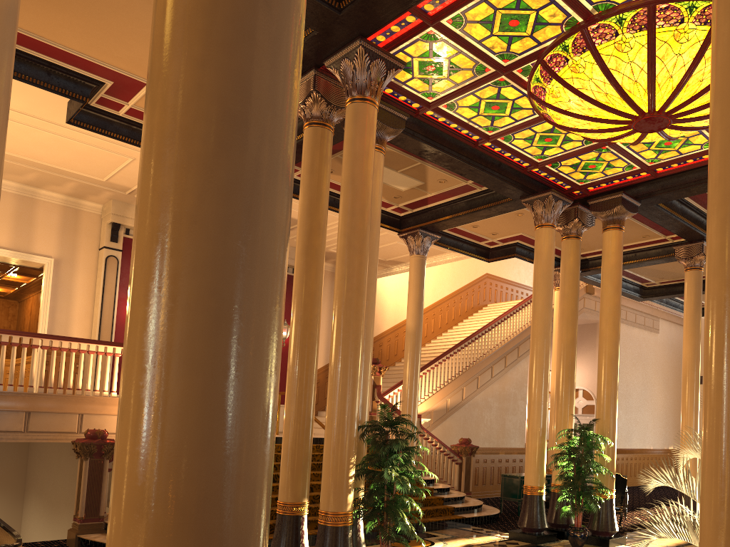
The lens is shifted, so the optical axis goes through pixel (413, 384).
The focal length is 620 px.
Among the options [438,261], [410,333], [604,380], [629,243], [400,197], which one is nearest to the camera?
[604,380]

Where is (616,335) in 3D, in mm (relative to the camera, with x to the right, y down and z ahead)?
(3413, -825, 10482)

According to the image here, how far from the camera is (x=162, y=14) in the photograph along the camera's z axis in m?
1.38

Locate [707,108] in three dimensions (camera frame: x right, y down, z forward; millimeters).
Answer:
(3378, -3209, 7221)

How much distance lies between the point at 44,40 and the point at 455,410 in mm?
11035

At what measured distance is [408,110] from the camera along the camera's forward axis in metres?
8.48

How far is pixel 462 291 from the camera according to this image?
2153 centimetres

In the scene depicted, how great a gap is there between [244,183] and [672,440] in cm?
2552

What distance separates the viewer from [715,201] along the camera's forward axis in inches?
152

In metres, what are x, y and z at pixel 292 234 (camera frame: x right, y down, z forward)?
(-2.98, -3.61, 14.97)

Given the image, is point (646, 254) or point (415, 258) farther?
point (646, 254)

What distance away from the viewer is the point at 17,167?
11525 millimetres

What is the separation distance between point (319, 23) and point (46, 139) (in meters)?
6.48

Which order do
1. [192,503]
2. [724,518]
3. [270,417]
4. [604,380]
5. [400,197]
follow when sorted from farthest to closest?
1. [400,197]
2. [604,380]
3. [724,518]
4. [270,417]
5. [192,503]

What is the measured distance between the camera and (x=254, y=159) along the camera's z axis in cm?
137

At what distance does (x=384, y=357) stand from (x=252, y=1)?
17.7 meters

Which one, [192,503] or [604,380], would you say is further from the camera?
[604,380]

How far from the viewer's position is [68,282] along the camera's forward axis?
13.0 m

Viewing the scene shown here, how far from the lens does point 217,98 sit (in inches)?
52.5

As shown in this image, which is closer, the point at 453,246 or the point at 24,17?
the point at 24,17

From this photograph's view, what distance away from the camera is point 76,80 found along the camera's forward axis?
8.04 meters

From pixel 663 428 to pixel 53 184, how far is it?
21.2 meters

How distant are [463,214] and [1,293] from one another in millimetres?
12425
